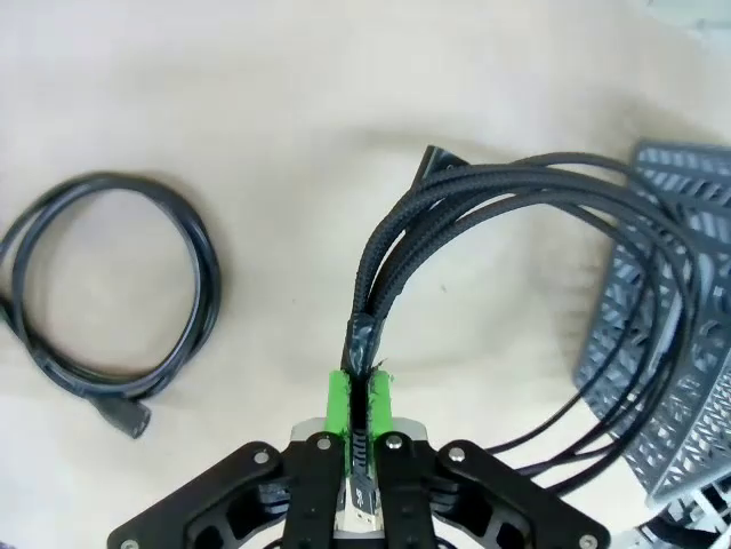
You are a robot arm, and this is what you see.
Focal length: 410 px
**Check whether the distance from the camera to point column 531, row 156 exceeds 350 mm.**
No.

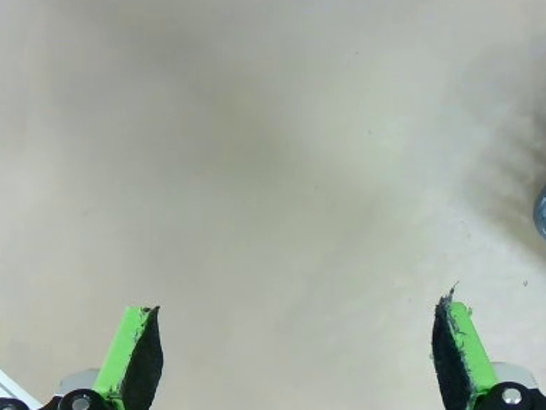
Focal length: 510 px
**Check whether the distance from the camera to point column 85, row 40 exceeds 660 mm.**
No.

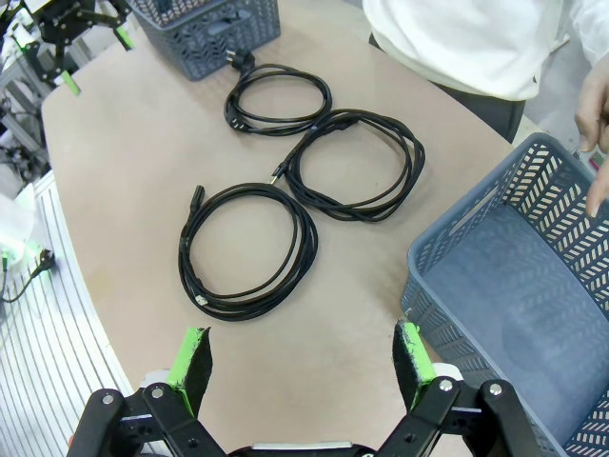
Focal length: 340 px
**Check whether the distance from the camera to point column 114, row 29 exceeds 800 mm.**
No.

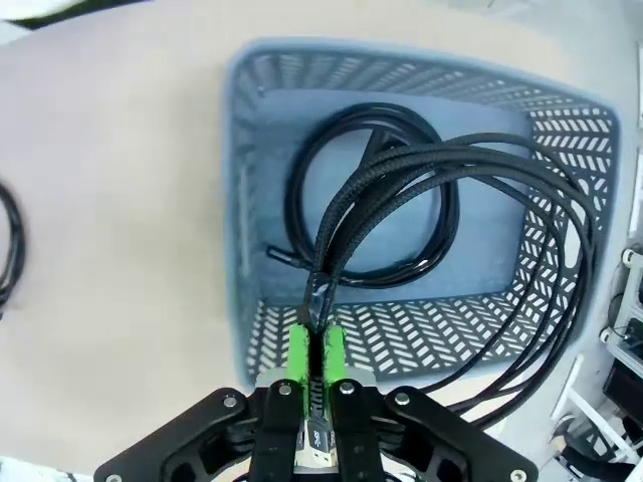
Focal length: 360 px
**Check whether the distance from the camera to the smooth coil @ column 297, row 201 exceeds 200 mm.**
Yes.

